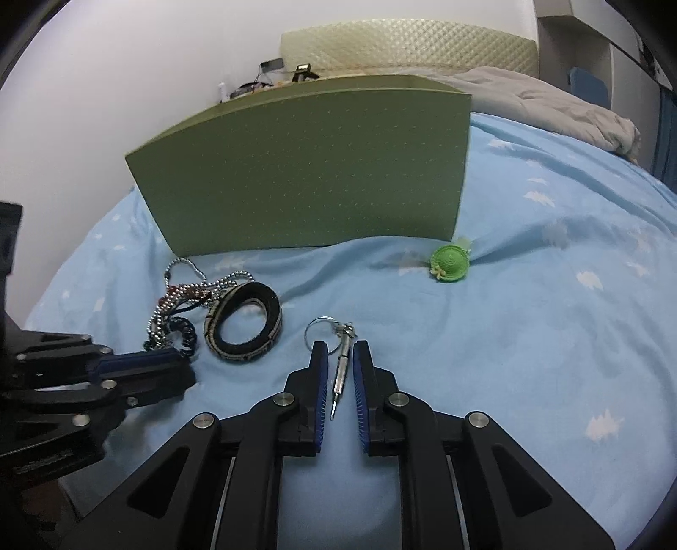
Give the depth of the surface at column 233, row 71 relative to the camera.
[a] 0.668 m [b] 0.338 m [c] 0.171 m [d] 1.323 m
d
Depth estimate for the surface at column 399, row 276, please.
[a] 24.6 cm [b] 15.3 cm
b
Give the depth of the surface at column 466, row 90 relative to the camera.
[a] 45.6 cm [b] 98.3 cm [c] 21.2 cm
a
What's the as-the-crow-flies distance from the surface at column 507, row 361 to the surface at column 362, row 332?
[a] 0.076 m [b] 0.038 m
a
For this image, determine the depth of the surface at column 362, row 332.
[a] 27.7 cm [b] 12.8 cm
b
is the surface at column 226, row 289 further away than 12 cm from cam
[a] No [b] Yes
b
